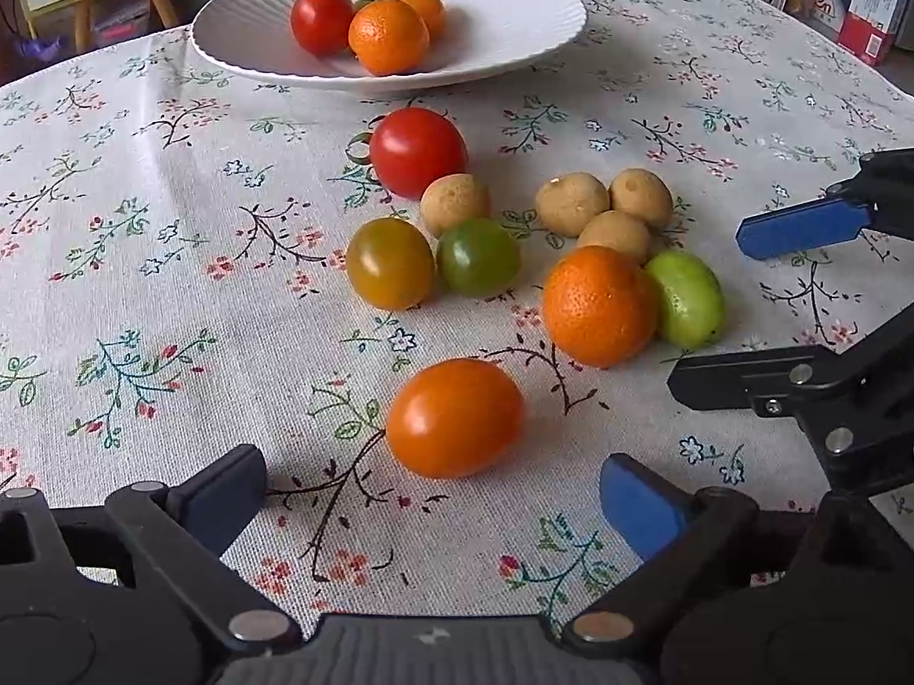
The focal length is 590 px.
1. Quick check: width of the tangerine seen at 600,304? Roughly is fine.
35 millimeters.
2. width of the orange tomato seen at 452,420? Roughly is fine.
33 millimeters.
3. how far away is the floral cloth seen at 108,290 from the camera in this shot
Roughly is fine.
192 millimeters.
